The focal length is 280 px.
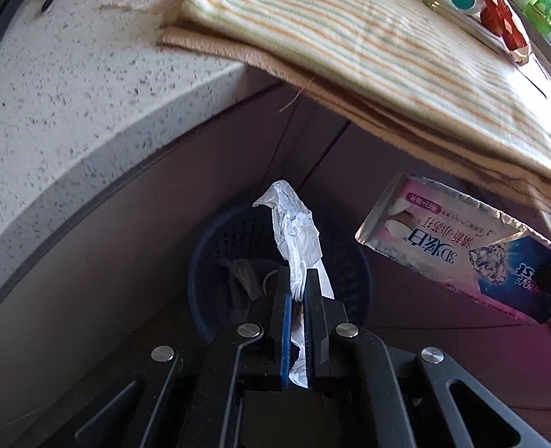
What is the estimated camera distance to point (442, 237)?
0.13 meters

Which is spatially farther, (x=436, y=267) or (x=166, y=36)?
(x=436, y=267)

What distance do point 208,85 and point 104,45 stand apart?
6.3cm

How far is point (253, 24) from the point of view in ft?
0.35

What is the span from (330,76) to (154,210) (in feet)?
0.52

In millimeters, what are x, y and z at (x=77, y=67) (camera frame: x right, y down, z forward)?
(-95, -70, 88)

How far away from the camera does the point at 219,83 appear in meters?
0.11

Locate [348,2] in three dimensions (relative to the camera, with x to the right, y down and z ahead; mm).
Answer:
(47, -150, 138)

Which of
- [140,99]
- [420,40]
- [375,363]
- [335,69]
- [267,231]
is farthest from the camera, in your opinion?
[267,231]

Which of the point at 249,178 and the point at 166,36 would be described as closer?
the point at 166,36

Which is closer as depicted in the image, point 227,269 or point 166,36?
point 166,36

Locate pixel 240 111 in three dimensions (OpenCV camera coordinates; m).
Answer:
(-0.026, -0.080, 0.183)

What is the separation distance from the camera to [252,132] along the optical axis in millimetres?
229

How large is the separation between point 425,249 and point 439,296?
0.28 metres

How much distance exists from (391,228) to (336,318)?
0.08 m

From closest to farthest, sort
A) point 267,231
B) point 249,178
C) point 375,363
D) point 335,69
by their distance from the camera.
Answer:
point 375,363 → point 335,69 → point 249,178 → point 267,231

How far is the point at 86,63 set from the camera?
0.09 meters

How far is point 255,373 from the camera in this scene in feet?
0.21

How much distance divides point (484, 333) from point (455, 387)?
404mm

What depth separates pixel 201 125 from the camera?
0.16 meters

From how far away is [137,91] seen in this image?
0.09 metres

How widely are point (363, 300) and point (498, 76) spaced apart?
0.31 metres

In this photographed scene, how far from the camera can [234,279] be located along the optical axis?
45.7 cm
